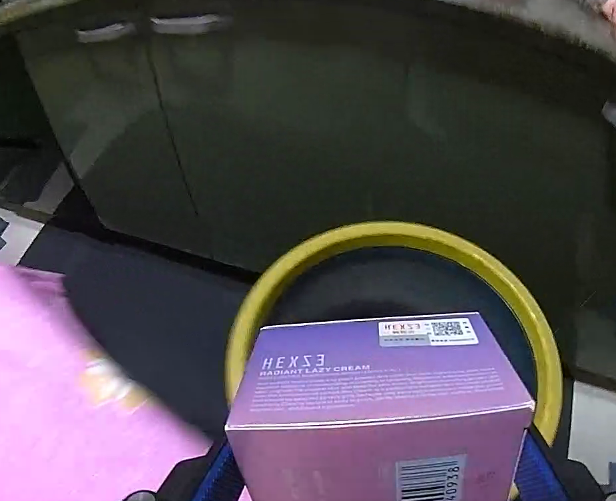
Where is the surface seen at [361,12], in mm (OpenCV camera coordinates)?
(48, -281, 420)

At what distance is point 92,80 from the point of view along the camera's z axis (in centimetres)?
65.6

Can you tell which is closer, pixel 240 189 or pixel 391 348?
pixel 391 348

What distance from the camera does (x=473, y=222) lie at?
61.0 cm

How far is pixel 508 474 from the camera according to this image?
89 millimetres

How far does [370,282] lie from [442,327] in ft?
0.685

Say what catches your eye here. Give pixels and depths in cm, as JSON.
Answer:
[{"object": "purple box", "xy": [383, 440], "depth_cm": 8.8}]

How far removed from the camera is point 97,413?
0.195 meters

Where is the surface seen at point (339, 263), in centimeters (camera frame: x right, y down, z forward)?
(2.5, 1.0, 32.8)

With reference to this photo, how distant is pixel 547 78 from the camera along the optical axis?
384 millimetres

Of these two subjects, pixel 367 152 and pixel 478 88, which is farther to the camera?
pixel 367 152

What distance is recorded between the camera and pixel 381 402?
3.67 inches

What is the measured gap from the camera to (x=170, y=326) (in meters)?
1.016

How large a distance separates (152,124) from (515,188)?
0.623 metres

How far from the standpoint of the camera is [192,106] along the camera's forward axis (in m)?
0.638

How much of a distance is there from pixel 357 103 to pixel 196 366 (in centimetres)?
71.5

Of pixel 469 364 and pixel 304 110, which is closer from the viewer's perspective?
pixel 469 364

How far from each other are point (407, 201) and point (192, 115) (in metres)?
0.386
